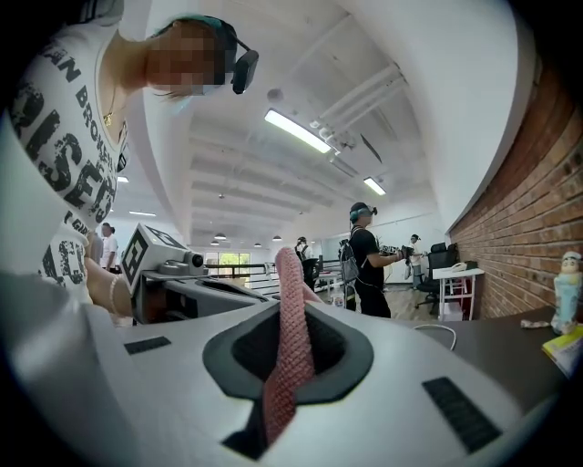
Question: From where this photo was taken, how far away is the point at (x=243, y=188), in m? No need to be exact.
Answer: 4.2

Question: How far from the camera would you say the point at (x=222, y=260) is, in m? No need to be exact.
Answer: 5.2

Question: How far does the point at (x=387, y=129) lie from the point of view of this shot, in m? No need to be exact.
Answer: 1.9

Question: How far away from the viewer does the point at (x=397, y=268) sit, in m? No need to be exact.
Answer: 3.9

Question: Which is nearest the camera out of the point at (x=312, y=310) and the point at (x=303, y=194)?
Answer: point at (x=312, y=310)

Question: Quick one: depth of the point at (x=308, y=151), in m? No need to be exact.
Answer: 2.9

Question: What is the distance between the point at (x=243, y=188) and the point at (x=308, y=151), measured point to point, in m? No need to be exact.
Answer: 2.4

